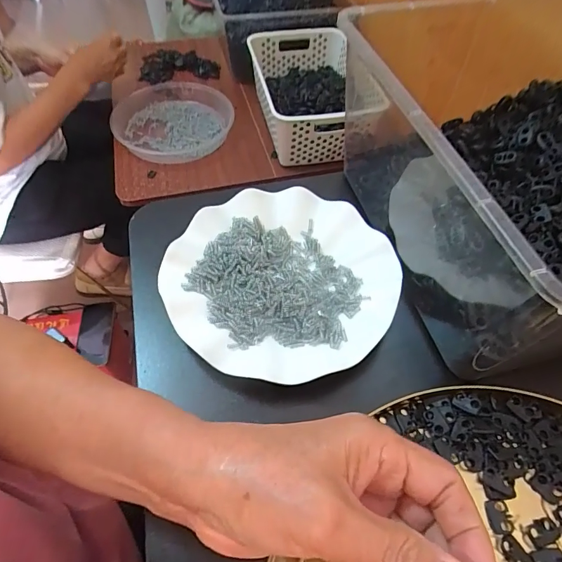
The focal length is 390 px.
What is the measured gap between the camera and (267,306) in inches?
12.07

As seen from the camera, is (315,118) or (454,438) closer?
(454,438)

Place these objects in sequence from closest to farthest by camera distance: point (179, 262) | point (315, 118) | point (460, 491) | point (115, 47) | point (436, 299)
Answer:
point (460, 491) → point (436, 299) → point (179, 262) → point (315, 118) → point (115, 47)

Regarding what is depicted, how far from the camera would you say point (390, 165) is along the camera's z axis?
1.292 feet

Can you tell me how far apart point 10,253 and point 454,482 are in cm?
93.0

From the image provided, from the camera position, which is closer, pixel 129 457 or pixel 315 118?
pixel 129 457

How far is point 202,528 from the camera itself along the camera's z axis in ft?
0.572

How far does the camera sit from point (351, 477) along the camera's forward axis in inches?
6.61

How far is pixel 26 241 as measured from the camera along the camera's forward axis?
0.859 metres

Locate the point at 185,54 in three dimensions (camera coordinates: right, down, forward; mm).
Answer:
(-250, -595, 1029)

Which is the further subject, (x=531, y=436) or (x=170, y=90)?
(x=170, y=90)

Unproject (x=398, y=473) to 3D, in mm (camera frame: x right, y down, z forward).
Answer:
(52, 86, 174)

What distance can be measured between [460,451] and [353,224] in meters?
0.197

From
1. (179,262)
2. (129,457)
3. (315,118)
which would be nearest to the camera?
(129,457)

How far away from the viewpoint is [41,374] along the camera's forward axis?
0.784ft

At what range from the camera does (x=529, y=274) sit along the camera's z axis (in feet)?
0.562

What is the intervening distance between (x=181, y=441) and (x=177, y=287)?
0.155 meters

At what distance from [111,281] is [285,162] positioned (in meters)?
0.632

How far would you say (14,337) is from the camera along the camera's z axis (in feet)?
0.850

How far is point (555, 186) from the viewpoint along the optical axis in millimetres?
351

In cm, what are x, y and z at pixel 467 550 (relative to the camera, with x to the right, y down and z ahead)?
(7.5, 10.8, 15.8)

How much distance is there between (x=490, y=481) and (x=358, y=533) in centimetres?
14.5

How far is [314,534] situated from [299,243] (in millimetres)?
245
